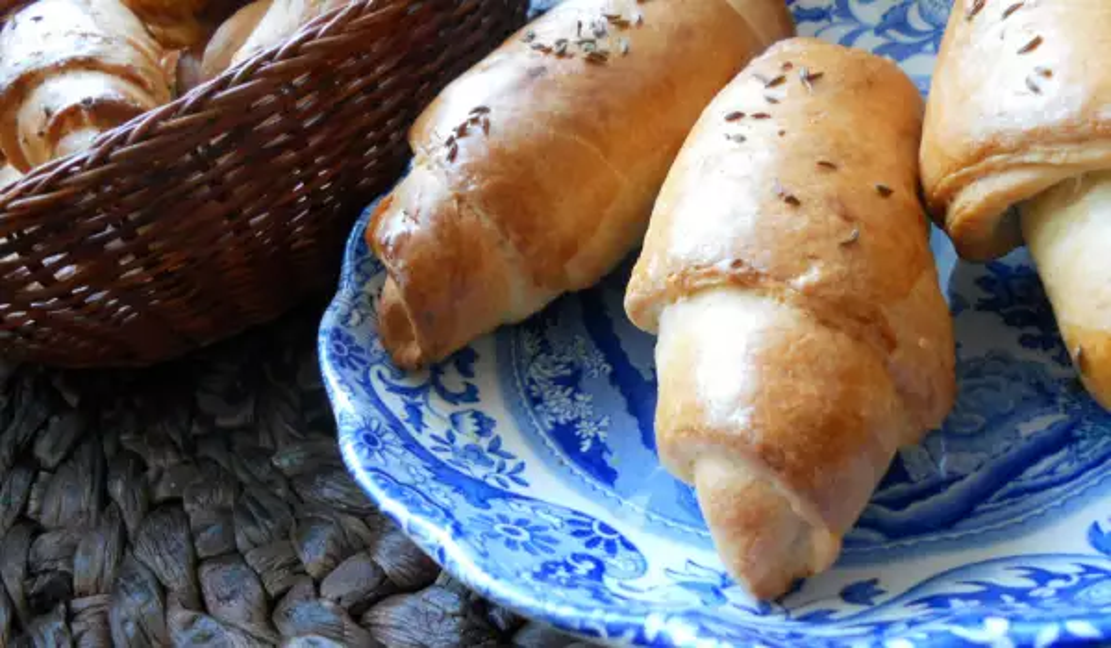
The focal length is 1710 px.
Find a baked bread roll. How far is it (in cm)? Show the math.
Position in the image: (793, 306)
Edges: (771, 595), (810, 39)
Size in pixels = sqrt((810 - 771)^2 + (595 - 39)^2) = 557 px
True size ≈ 10.5 cm
Distance from the camera = focal length * true size / size in pixels = 1710 * 10.5 / 557 = 32.2 cm
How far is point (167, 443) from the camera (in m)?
0.422
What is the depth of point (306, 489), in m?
0.400
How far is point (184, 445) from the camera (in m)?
0.420
